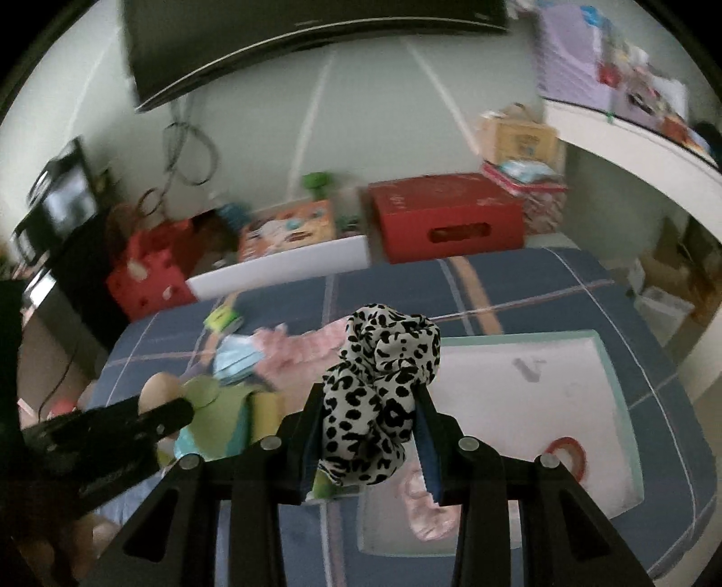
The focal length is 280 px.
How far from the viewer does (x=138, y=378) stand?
14.94 inches

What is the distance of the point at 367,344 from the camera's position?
0.132m

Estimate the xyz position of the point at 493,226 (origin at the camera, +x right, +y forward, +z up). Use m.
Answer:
(0.285, 0.549, 0.206)

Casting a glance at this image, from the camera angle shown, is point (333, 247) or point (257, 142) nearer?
point (333, 247)

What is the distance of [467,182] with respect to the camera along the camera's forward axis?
2.091 feet

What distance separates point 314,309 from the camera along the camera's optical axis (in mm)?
436

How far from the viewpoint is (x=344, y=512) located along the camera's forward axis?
0.223m

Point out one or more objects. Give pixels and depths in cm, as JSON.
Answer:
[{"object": "pink cloth", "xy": [424, 510], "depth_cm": 19.7}]

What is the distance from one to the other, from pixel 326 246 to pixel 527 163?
549 mm

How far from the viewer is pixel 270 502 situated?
54 mm

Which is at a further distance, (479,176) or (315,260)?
(479,176)

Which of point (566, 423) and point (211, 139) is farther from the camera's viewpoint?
point (211, 139)

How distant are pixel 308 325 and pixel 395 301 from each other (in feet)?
0.444

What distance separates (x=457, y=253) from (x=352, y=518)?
0.532 m

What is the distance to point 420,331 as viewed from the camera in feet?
0.441

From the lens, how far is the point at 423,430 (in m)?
0.091

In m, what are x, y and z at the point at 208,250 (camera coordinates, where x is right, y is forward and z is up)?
(-0.411, 0.631, 0.179)

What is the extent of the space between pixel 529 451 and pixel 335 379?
24.6cm
